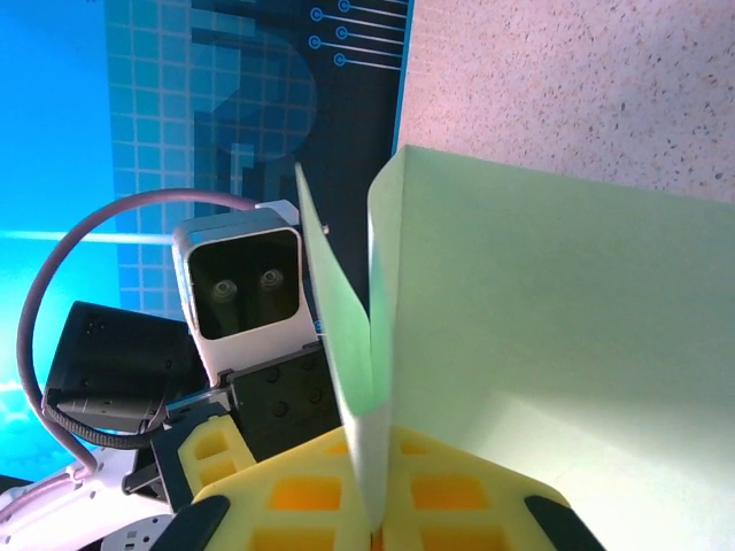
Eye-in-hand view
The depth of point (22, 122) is 59.1 centimetres.
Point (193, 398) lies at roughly 18.0 centimetres from the camera.
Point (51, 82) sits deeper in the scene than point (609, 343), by 37.5 centimetres.
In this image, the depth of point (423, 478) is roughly 7.0 centimetres.
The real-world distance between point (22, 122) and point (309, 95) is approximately 38.6 centimetres.
